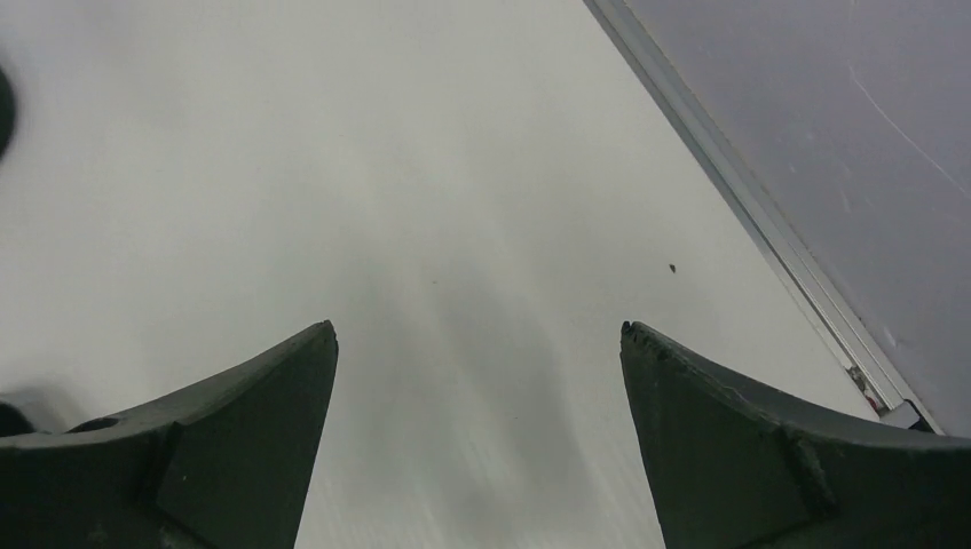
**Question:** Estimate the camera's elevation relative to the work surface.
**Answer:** about 20.6 centimetres

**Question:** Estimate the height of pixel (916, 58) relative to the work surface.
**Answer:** about 6.0 centimetres

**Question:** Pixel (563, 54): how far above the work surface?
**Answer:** about 0.0 centimetres

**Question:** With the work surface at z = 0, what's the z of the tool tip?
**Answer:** about 6.1 centimetres

